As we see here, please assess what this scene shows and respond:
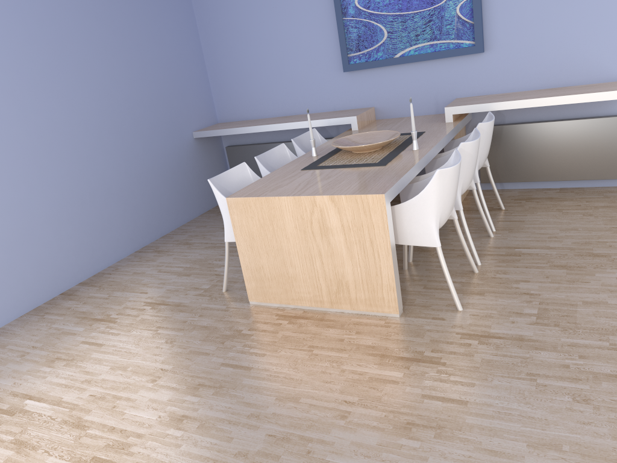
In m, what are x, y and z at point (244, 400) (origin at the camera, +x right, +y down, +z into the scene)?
(-0.30, 0.79, 2.49)

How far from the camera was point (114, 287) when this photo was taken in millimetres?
4088

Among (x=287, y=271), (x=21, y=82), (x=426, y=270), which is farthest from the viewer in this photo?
(x=21, y=82)

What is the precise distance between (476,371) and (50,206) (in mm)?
3293

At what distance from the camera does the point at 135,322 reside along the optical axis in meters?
3.46

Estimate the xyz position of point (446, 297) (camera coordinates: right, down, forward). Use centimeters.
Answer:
(80, 38, 309)

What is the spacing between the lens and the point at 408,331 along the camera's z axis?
2.81m

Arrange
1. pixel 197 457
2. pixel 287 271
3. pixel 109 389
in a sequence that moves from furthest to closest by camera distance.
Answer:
1. pixel 287 271
2. pixel 109 389
3. pixel 197 457

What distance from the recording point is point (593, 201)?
4142 millimetres

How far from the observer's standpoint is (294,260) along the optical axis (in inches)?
124

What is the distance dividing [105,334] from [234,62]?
3255 millimetres

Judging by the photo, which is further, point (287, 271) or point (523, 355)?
point (287, 271)

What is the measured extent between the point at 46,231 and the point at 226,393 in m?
2.31

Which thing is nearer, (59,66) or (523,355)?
(523,355)

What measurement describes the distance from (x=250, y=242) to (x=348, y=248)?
64 cm

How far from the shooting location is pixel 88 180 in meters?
4.38

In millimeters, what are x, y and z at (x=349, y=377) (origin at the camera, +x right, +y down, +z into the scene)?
(195, 689, 2521)

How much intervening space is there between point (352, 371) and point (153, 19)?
13.0ft

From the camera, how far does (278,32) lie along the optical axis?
17.0 feet

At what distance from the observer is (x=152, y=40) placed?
4.99 meters

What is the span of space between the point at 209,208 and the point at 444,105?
2.64m

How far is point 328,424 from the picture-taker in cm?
224

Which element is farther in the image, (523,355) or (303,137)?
(303,137)
